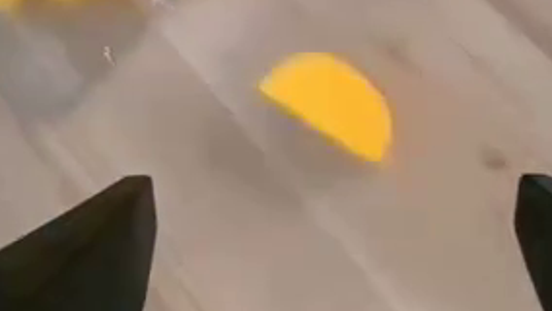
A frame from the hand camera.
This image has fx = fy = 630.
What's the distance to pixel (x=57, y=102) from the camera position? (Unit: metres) 0.253 metres
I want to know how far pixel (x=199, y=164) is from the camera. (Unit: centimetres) 23.2 centimetres
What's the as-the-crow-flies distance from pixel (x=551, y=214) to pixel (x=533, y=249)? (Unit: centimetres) 0.9 centimetres
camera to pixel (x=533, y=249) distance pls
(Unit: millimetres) 102 millimetres
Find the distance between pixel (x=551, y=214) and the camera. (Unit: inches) 3.8 inches
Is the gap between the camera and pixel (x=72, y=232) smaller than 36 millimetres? No
